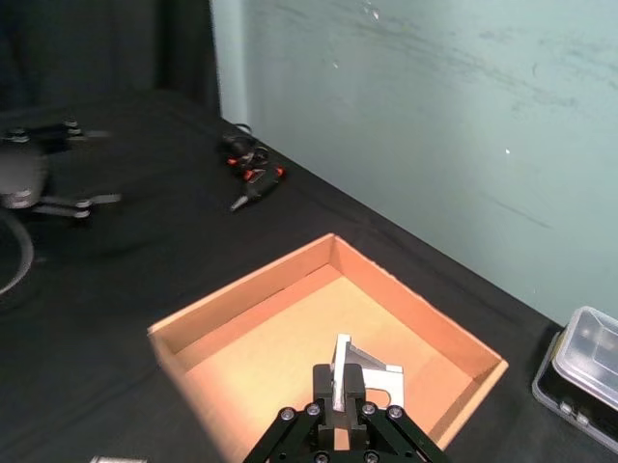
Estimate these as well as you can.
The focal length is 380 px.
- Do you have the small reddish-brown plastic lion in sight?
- no
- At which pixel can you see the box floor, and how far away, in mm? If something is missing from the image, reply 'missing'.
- <291, 358>, 327 mm
